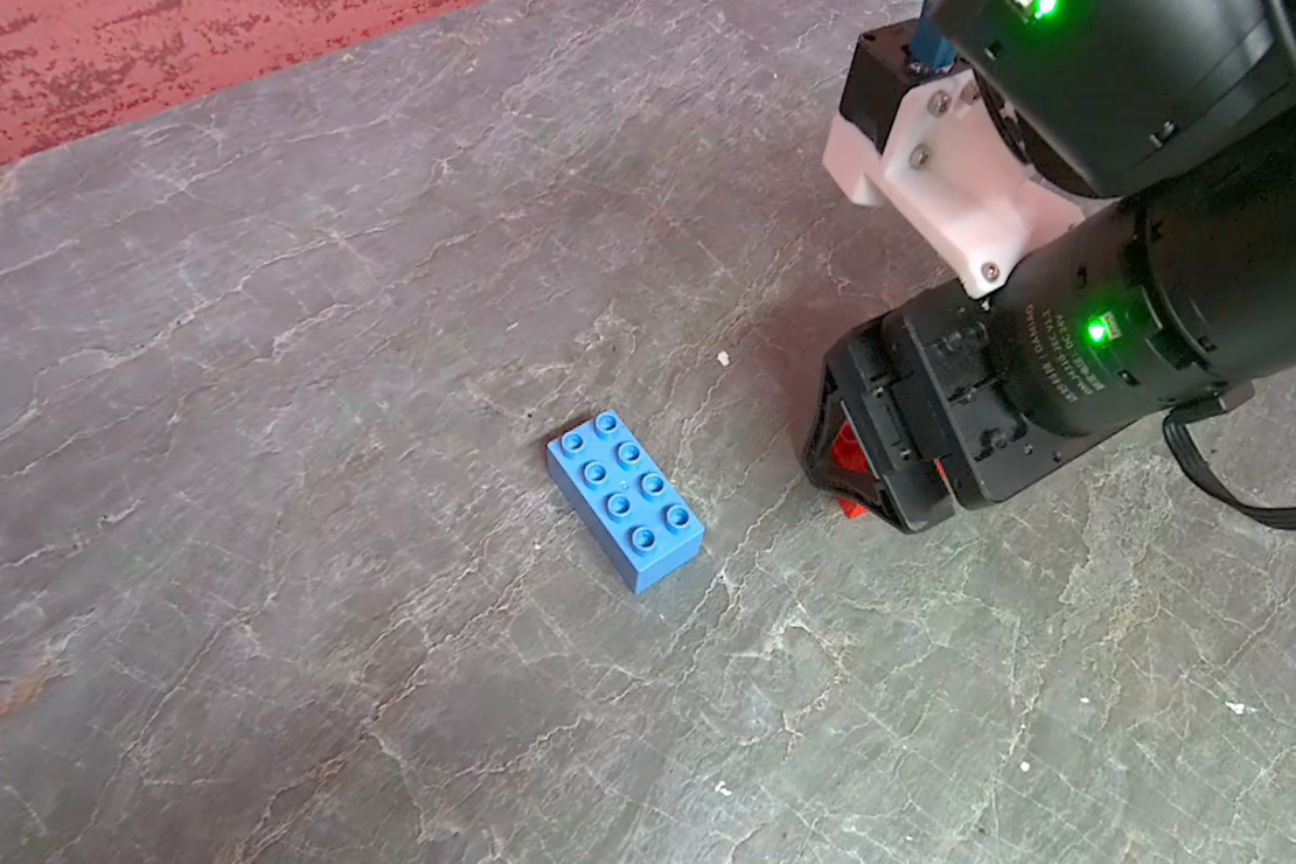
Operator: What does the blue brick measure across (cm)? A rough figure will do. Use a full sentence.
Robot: The blue brick measures 3 centimetres across.
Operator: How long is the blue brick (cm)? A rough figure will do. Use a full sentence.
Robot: Taking its longest dimension, the blue brick measures about 7 centimetres.
